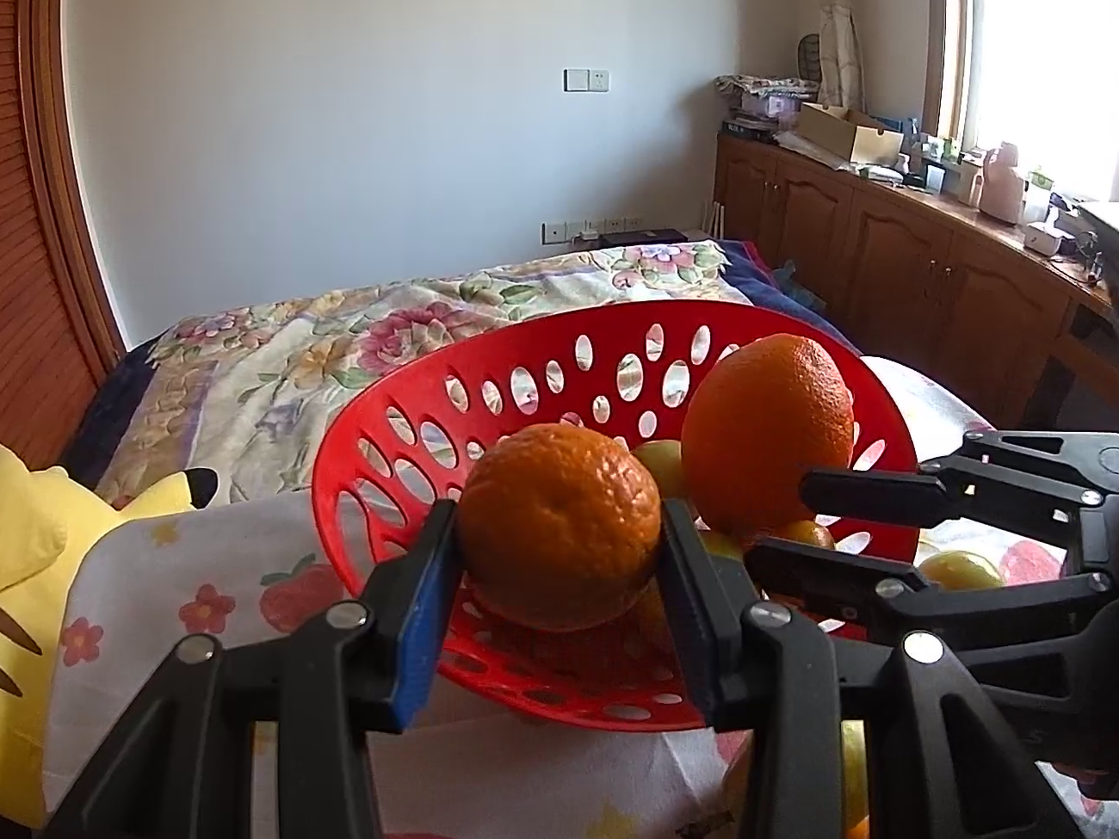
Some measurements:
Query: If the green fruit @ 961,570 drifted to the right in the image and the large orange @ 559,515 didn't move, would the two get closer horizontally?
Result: no
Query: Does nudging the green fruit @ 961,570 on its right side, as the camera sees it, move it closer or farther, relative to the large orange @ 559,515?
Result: closer
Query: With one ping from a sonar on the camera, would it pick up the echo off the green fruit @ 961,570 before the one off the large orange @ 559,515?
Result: no
